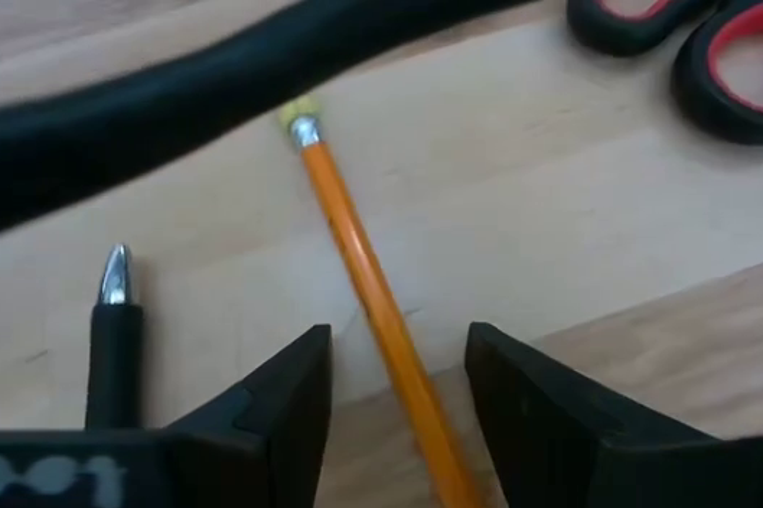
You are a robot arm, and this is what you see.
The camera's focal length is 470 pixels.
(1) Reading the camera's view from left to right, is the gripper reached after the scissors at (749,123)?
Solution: no
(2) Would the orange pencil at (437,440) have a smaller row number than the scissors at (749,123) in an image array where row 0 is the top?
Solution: no
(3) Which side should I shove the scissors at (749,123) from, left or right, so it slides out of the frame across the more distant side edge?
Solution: right
